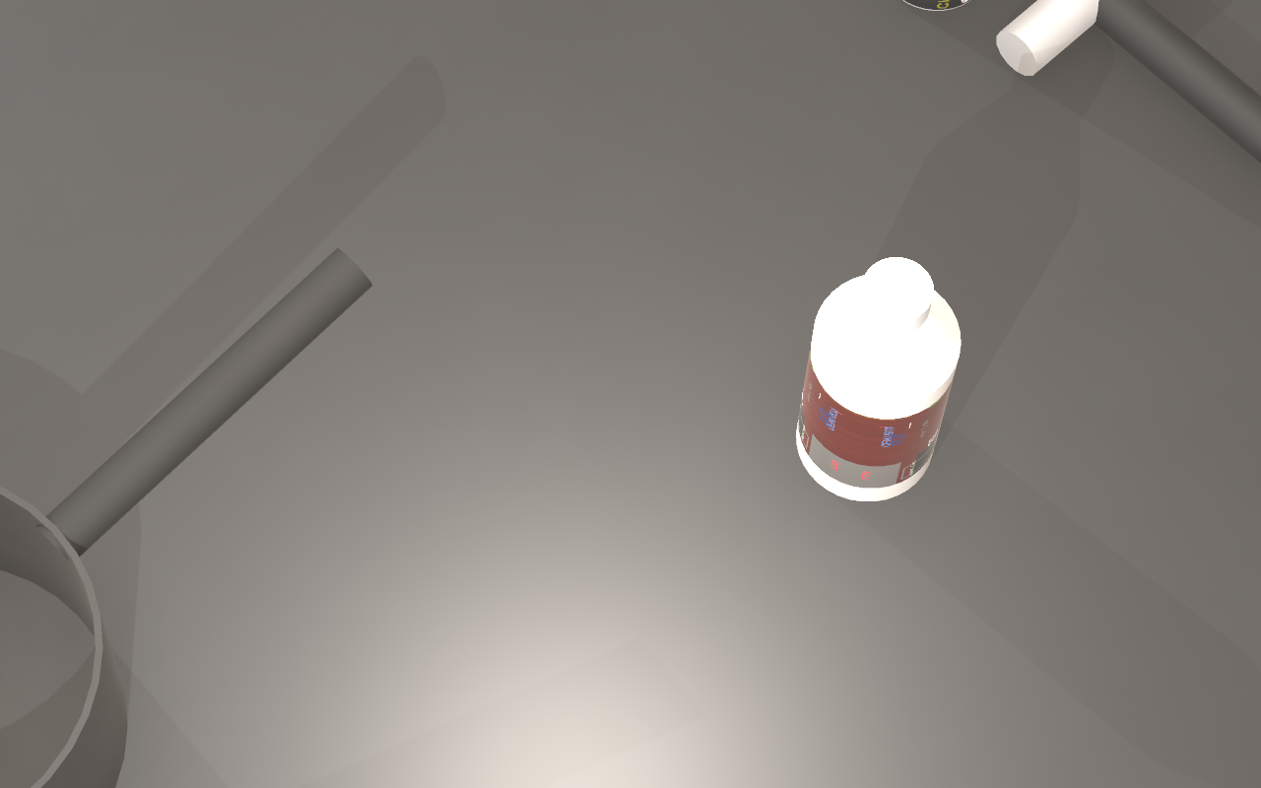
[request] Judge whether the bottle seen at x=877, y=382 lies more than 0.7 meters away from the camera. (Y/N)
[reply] Y
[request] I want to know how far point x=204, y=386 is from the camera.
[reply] Estimated at 1.23 meters.
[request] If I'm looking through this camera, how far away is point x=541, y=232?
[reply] 1.39 meters from the camera.
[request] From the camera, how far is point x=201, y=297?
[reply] 1.37 meters from the camera.
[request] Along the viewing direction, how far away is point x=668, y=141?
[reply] Around 1.41 meters.
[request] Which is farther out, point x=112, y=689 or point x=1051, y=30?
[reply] It would be point x=1051, y=30.
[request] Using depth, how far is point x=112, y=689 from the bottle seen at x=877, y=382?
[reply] Approximately 0.35 meters.
